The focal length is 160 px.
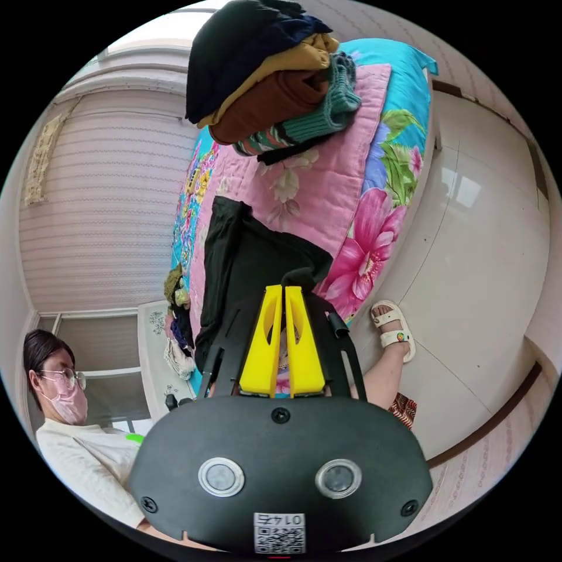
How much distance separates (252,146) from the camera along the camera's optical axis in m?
0.297

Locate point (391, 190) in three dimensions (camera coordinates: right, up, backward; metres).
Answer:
(0.181, 0.160, -0.208)

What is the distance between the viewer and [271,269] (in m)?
0.360

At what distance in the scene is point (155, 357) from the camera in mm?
1359

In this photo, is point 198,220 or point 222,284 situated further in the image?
point 198,220

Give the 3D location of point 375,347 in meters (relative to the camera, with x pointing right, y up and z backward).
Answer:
(0.471, -0.304, -0.721)

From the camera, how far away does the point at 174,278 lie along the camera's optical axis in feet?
3.555

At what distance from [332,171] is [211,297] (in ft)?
1.997

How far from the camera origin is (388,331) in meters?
0.608

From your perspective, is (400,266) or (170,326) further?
(170,326)

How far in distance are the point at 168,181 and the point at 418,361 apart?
245.6 cm

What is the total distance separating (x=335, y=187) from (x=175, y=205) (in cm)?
195.5

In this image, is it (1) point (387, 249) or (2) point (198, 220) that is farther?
(2) point (198, 220)

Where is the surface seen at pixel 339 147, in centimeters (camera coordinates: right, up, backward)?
(9.9, 24.2, -21.3)

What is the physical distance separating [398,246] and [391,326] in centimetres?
33.8

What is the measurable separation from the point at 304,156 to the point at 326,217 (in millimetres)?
150

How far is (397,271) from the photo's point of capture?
0.641 metres

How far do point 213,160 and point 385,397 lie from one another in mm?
1327

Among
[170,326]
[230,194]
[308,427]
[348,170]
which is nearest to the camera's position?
[308,427]

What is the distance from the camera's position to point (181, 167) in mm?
1254

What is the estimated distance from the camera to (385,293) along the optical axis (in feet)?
2.265

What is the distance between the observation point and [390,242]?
263 millimetres

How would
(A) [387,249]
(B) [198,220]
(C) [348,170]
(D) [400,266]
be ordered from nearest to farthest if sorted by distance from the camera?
(C) [348,170] < (A) [387,249] < (D) [400,266] < (B) [198,220]
